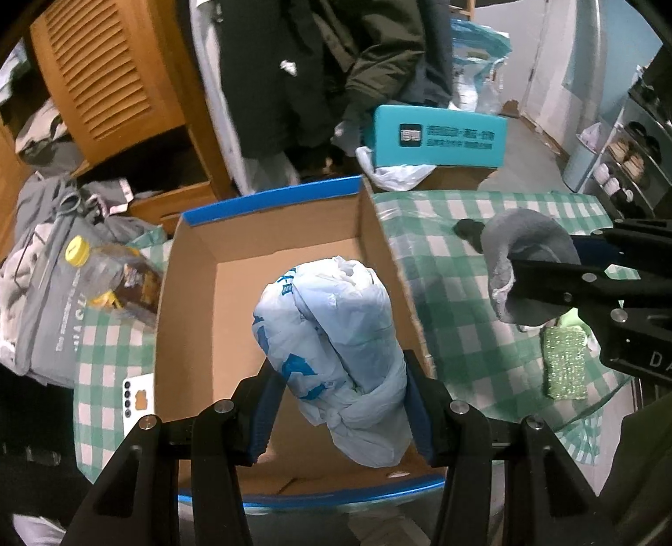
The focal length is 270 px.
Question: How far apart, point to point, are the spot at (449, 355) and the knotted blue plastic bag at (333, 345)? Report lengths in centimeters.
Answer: 24.4 cm.

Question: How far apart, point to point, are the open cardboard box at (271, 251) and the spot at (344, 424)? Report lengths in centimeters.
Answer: 31.3 cm.

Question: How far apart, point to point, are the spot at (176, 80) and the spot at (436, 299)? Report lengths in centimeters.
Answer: 71.9 cm.

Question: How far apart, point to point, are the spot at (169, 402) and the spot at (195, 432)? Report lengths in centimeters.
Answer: 18.9 cm.

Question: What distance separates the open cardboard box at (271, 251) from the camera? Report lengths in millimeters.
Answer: 374 mm.

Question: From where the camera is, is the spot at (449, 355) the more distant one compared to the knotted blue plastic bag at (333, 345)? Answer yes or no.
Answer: Yes.

